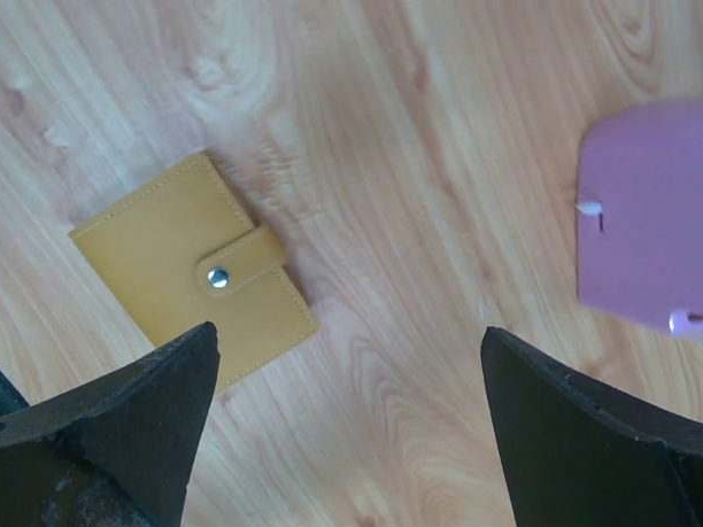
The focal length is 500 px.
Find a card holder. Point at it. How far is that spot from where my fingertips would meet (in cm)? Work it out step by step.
Where the fingertips would meet: pixel (349, 339), depth ≈ 14.9 cm
Card holder: pixel (177, 252), depth ≈ 23.0 cm
Forward = object depth - fingertip depth = 23.0 - 14.9 = 8.1 cm
Right of the fingertips ≈ -8.1 cm
Down from the fingertips ≈ -3.1 cm
Distance = √(forward² + right² + down²) = √(8.1² + (-8.1)² + (-3.1)²) = 11.9 cm
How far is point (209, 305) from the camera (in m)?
0.24
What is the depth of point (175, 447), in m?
0.11
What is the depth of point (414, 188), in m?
0.26
